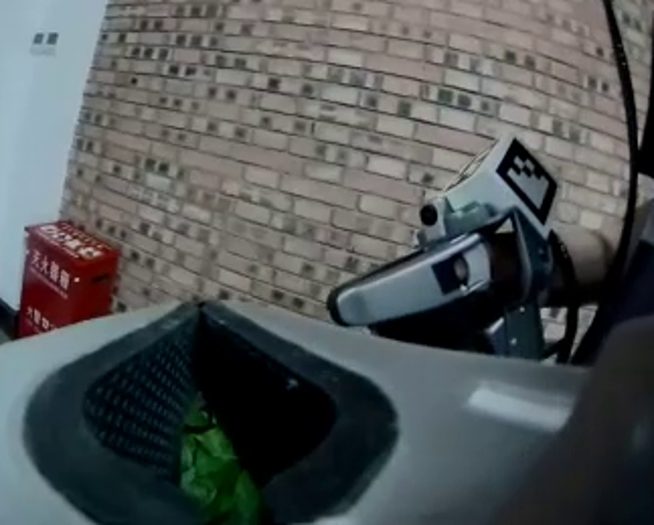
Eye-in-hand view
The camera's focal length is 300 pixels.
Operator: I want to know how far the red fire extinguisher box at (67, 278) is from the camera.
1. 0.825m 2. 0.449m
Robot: 1. 0.825m
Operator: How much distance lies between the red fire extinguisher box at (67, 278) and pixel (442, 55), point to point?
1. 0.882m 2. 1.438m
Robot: 2. 1.438m
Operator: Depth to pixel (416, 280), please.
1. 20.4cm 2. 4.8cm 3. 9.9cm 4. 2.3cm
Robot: 1. 20.4cm
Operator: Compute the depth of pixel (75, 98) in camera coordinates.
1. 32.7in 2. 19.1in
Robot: 1. 32.7in
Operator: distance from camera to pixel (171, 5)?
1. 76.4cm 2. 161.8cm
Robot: 1. 76.4cm
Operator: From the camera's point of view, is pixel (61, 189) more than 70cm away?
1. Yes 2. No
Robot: 1. Yes
